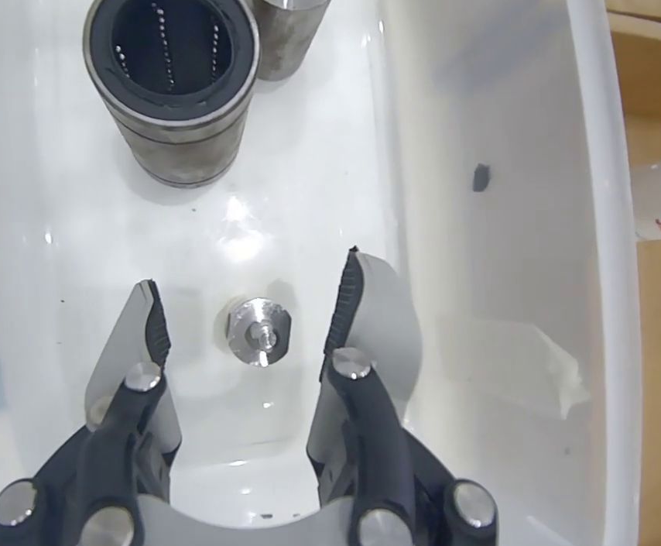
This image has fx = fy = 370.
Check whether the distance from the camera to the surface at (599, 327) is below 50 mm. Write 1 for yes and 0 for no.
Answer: 0
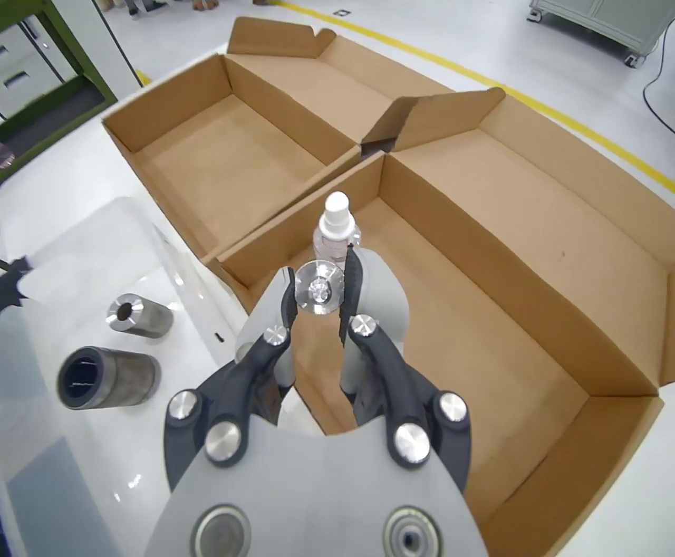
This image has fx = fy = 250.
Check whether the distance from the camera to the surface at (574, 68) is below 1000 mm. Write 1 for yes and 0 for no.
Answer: 0
